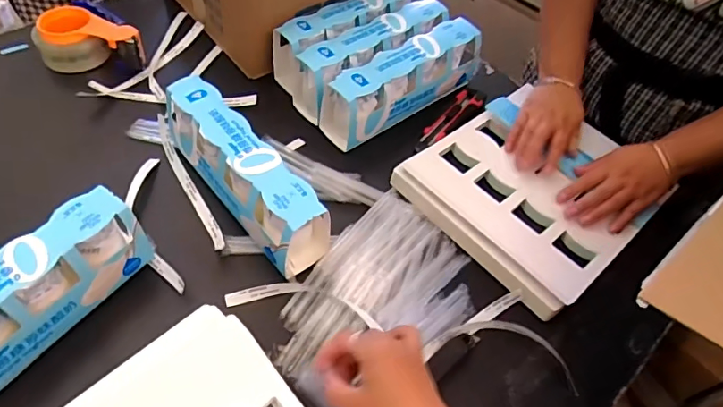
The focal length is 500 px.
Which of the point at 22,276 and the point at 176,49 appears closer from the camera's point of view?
the point at 22,276

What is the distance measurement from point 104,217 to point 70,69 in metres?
0.36

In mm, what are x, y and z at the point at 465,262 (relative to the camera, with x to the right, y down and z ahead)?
(125, 71, 609)

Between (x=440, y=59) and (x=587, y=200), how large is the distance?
11.20 inches

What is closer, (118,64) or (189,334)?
(189,334)

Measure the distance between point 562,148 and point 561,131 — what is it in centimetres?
2.3

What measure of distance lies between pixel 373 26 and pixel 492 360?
0.49m

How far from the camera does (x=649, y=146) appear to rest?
0.67 m

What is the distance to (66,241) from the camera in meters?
0.48

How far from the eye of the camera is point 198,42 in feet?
2.68

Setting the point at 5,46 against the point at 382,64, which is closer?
the point at 382,64

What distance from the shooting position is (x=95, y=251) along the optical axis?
1.640 feet

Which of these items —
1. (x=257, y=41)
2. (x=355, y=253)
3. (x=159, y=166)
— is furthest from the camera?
(x=257, y=41)

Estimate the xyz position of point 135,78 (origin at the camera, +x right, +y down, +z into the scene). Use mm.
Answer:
(-349, -193, 756)

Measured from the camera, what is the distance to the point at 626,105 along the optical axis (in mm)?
716

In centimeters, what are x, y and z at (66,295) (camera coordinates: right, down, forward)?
(-29.6, 9.2, 49.3)

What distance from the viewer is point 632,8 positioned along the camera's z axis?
2.158ft

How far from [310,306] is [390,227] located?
0.14 m

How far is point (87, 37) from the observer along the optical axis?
72.8 centimetres

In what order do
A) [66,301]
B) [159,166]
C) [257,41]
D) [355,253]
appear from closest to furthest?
[66,301] → [355,253] → [159,166] → [257,41]

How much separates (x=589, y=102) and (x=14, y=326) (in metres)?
0.77

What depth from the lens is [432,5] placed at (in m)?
0.78

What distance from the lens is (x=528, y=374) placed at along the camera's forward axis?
0.56m
